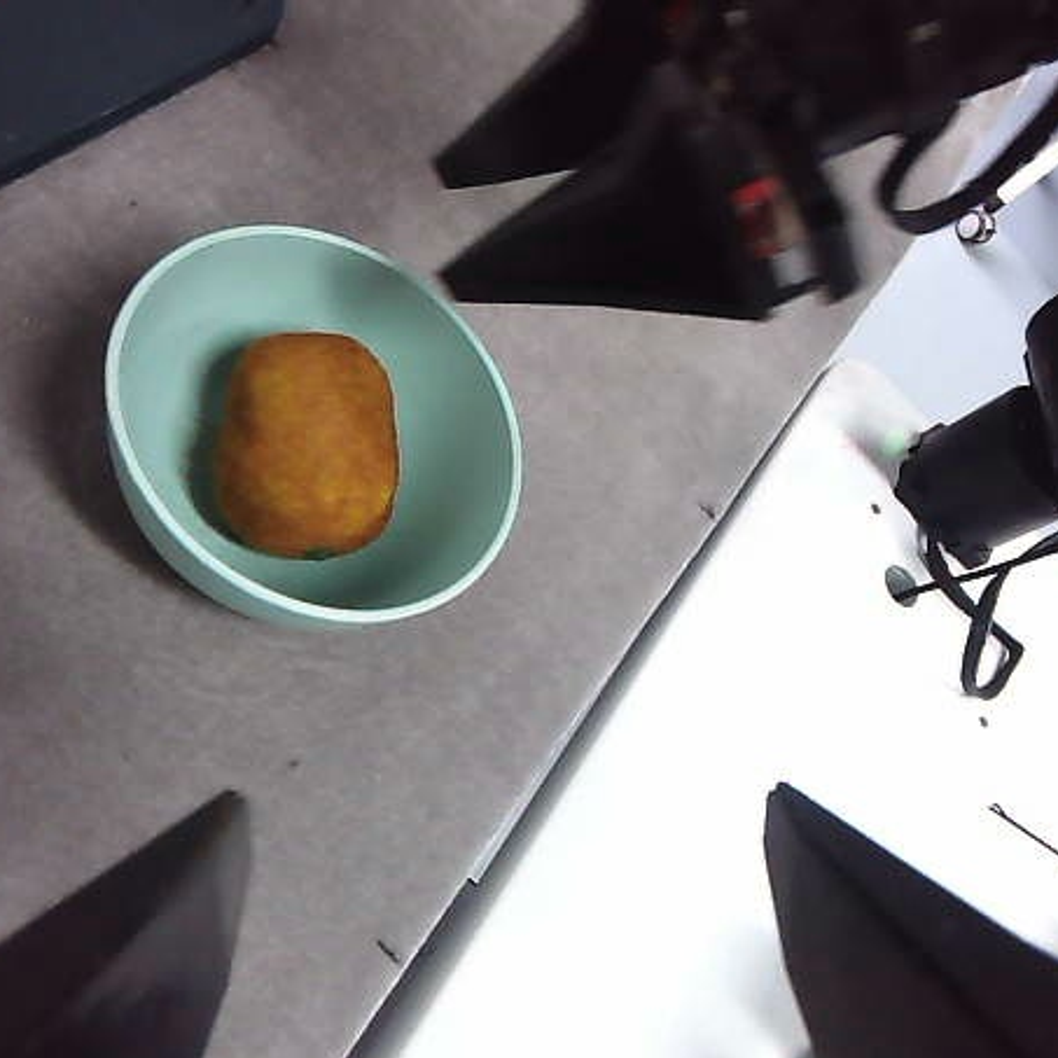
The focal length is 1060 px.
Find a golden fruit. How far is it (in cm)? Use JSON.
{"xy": [309, 442], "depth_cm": 30.3}
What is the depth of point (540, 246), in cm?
27.0
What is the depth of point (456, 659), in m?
0.353
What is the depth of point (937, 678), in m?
0.472
